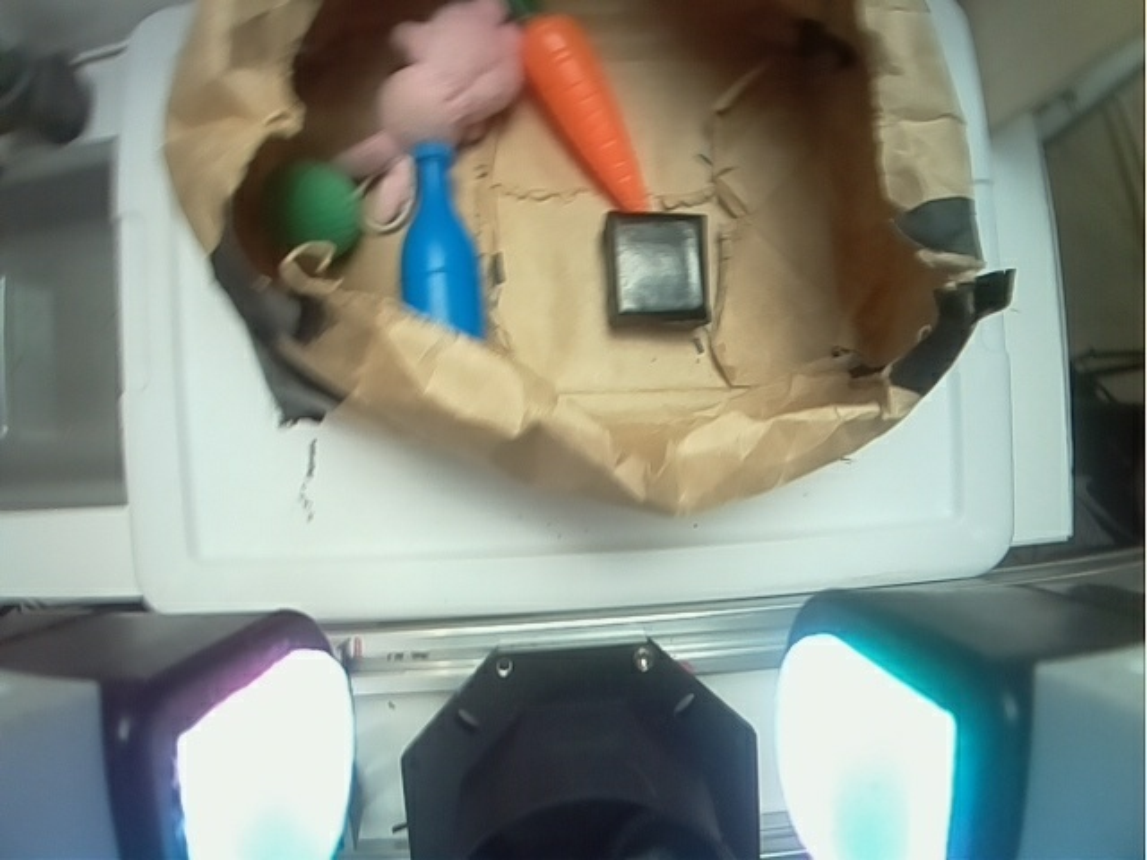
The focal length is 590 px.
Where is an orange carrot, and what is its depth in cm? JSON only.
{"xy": [560, 58], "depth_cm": 23.6}
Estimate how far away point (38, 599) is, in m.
0.268
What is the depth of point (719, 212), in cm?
26.4
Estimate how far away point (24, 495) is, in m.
0.272
